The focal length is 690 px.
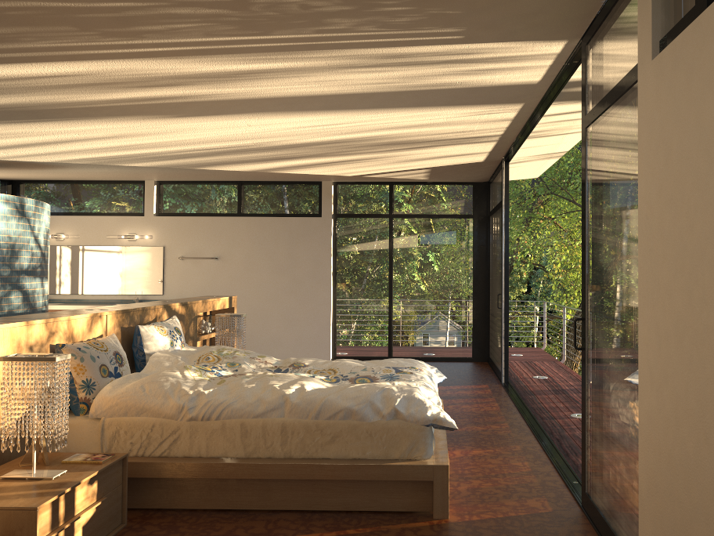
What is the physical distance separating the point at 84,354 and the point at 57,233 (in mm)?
6695

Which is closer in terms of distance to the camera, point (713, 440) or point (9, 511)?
point (713, 440)

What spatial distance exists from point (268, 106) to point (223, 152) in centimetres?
123

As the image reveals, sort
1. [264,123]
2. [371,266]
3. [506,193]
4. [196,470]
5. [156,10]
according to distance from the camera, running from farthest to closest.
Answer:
[371,266] → [506,193] → [264,123] → [196,470] → [156,10]

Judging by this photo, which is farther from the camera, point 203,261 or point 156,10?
point 203,261

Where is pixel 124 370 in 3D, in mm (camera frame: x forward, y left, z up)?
(4194, 1348, -595)

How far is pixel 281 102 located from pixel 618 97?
1991mm

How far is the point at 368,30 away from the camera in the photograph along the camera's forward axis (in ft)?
10.1

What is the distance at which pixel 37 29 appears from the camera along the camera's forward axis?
2.67m

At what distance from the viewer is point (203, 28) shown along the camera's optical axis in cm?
284

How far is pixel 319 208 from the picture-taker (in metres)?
9.68

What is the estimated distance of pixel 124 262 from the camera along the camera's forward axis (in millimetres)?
9857

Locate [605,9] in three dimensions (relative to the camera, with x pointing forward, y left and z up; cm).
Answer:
(307, -114, 119)

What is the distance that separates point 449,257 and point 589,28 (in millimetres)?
6210

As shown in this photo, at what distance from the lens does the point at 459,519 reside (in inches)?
136

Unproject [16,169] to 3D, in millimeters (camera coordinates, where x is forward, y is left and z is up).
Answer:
(6246, 2916, 850)

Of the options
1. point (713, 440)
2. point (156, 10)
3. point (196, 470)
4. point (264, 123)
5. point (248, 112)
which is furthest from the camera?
point (264, 123)

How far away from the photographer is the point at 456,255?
9509 mm

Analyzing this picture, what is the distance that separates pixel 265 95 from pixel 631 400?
8.21 ft

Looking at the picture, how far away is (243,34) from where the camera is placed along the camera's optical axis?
2.95m

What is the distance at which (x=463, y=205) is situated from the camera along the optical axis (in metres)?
9.49

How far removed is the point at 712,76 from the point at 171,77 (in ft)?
8.14

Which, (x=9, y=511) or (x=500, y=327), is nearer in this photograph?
(x=9, y=511)
